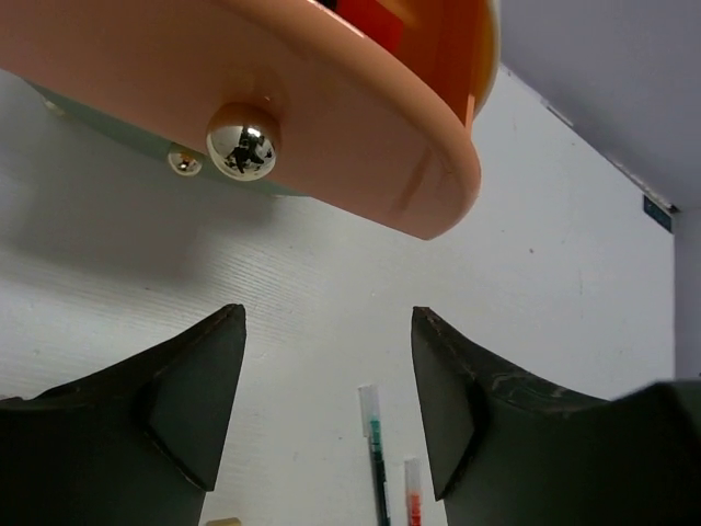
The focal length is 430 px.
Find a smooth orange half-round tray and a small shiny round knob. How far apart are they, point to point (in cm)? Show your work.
Smooth orange half-round tray: pixel (374, 119), depth ≈ 12.6 cm
Small shiny round knob: pixel (242, 132), depth ≈ 12.4 cm
Difference in the image plane ≈ 3.8 cm
Depth difference = 12.6 − 12.4 = 0.2 cm
Distance = √(difference in the image plane² + depth difference²) = √(3.8² + 0.2²) = 3.8 cm
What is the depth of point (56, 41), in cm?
11.8
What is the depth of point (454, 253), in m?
0.466
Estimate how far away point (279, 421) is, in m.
0.339
